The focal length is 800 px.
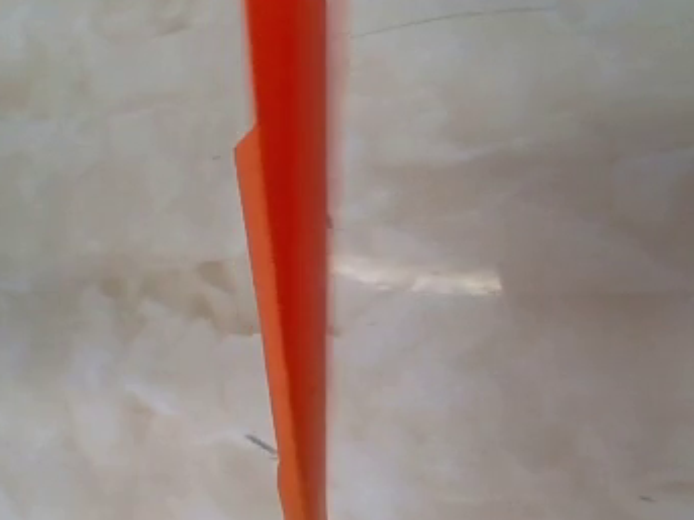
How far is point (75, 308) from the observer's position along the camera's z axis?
23.3 centimetres

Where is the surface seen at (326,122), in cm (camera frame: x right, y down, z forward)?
(-0.5, -3.5, 20.2)

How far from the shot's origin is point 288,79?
8.31 inches

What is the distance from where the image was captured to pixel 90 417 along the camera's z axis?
231mm

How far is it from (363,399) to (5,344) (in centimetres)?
12.5

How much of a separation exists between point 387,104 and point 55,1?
11.6 centimetres

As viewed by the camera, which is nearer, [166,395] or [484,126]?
[484,126]

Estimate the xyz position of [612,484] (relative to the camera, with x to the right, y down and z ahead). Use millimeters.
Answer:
(56, 47, 168)

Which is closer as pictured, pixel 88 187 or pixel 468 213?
pixel 468 213

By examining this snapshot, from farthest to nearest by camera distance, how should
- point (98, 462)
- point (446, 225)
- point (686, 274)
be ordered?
point (98, 462)
point (446, 225)
point (686, 274)

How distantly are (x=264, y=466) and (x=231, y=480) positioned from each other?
1.1 cm

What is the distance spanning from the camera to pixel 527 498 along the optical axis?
17.6 centimetres

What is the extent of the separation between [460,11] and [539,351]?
3.09 inches

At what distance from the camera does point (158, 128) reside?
8.65 inches

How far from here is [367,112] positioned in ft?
0.631

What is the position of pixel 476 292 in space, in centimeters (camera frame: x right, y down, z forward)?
(2.9, 0.7, 18.1)

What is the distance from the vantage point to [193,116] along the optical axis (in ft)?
0.704

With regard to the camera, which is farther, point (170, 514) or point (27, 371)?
point (27, 371)

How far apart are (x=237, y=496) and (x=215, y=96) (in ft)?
0.349

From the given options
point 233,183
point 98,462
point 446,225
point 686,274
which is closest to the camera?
point 686,274

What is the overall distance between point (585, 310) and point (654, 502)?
0.136ft

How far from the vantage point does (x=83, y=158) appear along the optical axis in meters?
0.232

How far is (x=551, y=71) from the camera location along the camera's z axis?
0.174 meters
